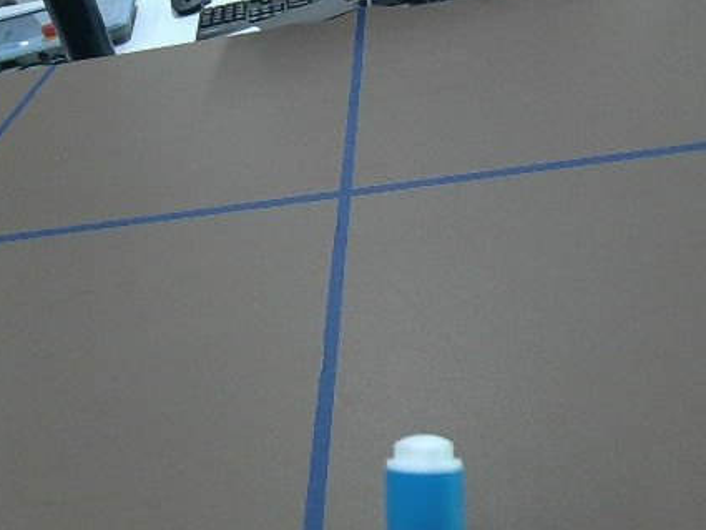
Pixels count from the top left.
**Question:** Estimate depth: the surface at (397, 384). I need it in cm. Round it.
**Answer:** 44

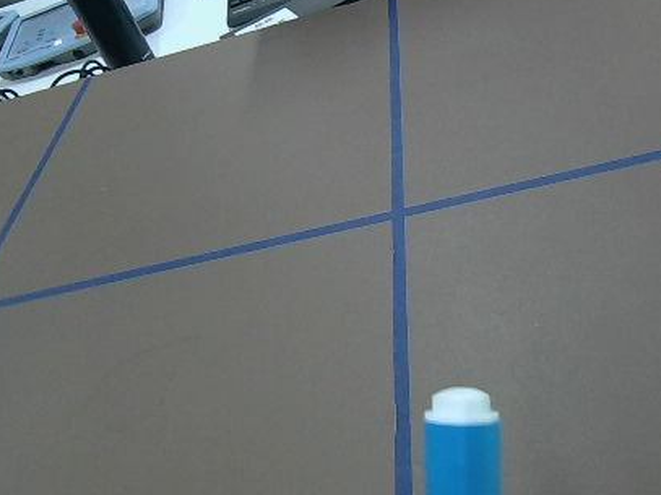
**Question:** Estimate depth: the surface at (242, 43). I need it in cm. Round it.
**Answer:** 95

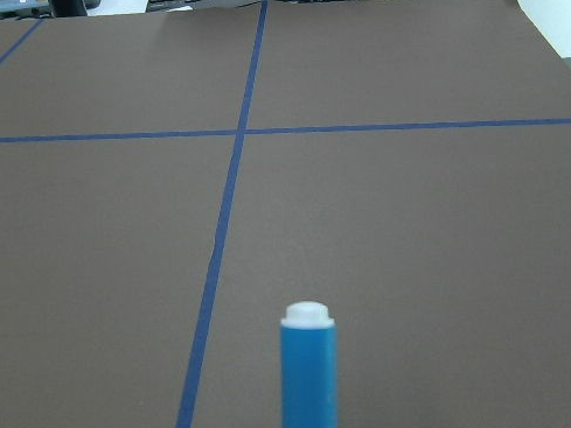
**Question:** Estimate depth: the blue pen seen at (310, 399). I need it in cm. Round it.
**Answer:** 17

